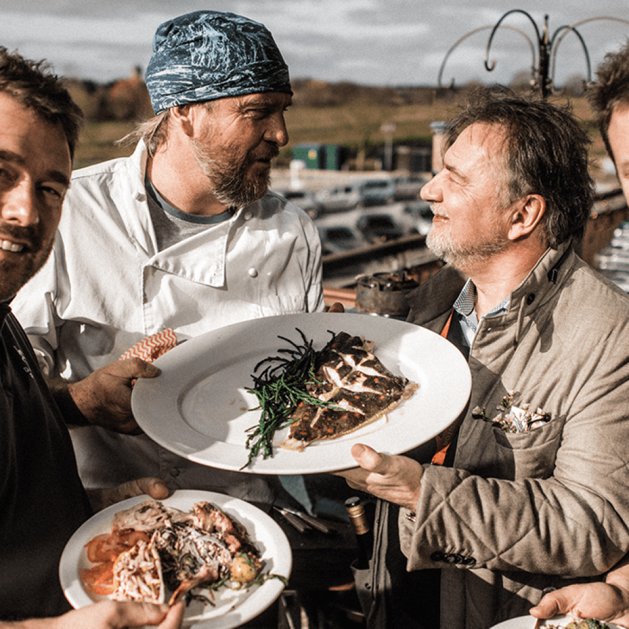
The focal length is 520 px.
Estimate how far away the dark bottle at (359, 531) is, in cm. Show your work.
Edge pixels: (354, 496), (367, 568)
Actual size ≈ 31.2 cm
Apparent size = √((367 − 354)² + (568 − 496)²) = 73 px
Depth = focal length × actual size ÷ apparent size = 520 × 31.2 ÷ 73 = 222.2 cm
